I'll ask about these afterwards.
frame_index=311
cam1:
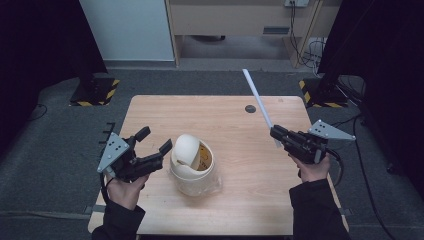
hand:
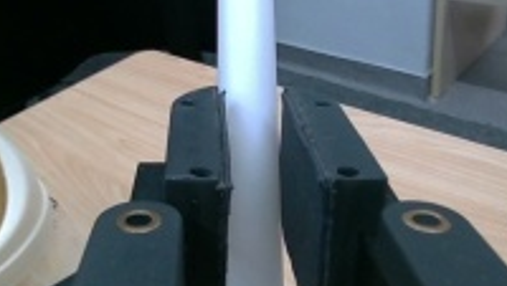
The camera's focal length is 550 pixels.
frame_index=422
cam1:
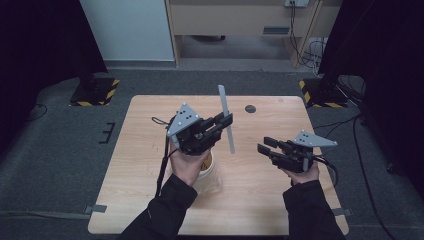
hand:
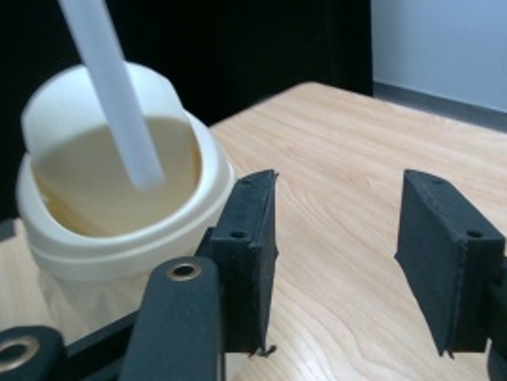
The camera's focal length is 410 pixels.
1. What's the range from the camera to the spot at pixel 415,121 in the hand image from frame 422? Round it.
~2ft
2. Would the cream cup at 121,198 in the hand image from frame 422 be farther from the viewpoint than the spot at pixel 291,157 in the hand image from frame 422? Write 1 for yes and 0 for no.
0
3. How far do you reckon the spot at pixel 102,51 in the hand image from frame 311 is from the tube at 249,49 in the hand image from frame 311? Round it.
~6ft
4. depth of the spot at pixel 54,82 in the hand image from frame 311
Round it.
~5ft
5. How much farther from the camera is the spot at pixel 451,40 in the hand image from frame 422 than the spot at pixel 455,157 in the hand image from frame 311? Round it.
3ft
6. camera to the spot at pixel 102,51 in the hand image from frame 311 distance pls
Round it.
~6ft
